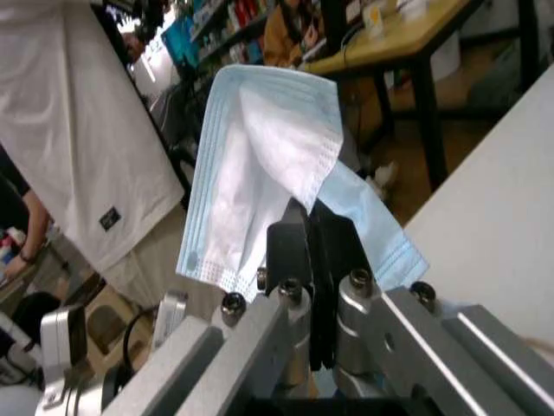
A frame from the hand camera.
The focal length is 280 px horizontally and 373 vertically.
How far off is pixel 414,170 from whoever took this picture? 174 cm
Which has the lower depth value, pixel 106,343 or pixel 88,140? pixel 88,140
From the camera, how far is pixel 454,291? 30 cm
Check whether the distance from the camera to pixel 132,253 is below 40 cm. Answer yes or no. no
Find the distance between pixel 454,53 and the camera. 220 cm
